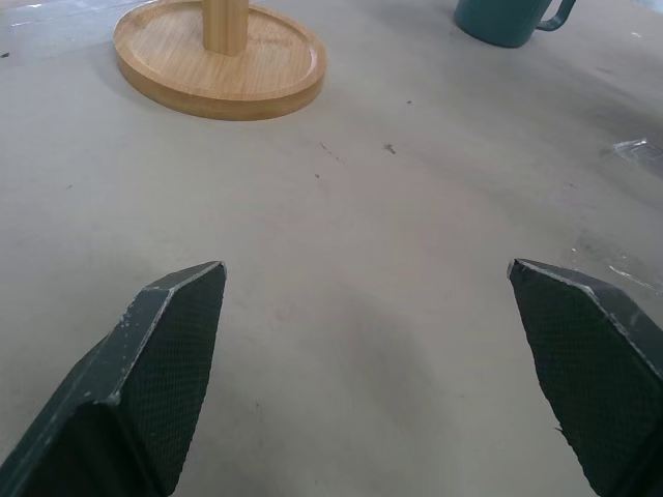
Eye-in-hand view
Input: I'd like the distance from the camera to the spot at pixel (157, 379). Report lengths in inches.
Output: 2.6 inches
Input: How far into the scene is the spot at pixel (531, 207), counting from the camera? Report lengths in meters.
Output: 0.217 meters
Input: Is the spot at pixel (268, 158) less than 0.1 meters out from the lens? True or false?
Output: False
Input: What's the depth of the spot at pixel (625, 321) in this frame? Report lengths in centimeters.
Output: 6.5 centimeters
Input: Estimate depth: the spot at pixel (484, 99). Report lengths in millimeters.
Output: 285 millimeters
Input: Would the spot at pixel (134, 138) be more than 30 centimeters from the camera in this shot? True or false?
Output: False
